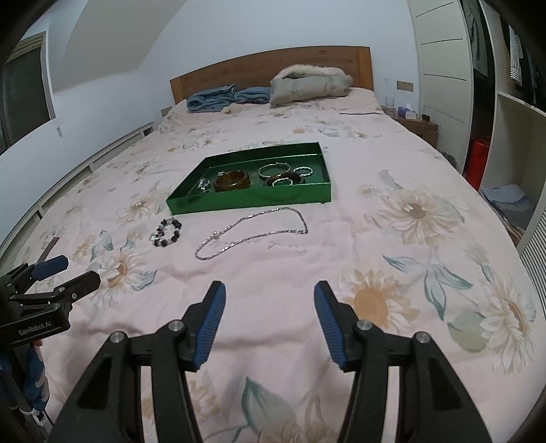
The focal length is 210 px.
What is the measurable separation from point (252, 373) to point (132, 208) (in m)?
0.457

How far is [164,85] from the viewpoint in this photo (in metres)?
1.590

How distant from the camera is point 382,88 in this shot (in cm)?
127.0

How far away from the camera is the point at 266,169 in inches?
17.96

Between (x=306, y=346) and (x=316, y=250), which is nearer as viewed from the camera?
(x=306, y=346)

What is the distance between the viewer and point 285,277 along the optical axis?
0.748ft

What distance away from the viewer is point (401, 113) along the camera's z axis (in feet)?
3.883

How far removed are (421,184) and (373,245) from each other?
207 millimetres

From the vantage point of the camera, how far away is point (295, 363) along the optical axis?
6.02 inches

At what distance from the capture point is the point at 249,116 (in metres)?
1.112

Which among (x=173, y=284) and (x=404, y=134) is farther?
(x=404, y=134)

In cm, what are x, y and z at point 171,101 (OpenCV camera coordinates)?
(-103.9, -134.5, 172.3)

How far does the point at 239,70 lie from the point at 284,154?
1535 mm

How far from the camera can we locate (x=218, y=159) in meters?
0.520

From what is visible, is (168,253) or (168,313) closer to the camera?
(168,313)

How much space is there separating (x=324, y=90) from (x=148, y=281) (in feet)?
4.337

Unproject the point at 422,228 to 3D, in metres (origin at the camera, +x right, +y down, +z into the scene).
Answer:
(0.212, -0.002, 0.236)

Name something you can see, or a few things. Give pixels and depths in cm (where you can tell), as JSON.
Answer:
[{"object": "green tray", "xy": [249, 203], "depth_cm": 34.2}, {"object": "beaded bracelet", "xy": [166, 232]}, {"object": "silver chain necklace", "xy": [253, 232]}]
